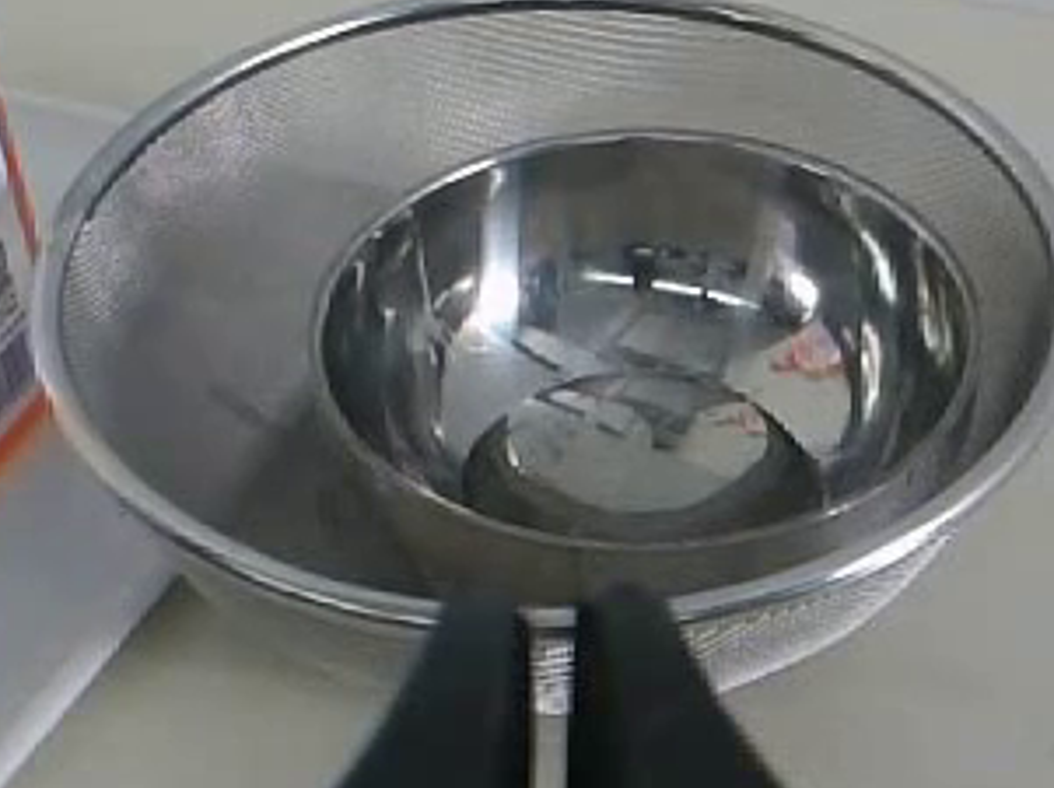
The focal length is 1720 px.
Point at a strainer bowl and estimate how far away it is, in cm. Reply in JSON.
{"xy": [211, 232], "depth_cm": 41.0}
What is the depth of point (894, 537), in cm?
30.9
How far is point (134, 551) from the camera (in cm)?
40.1
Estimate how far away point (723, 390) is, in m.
0.41
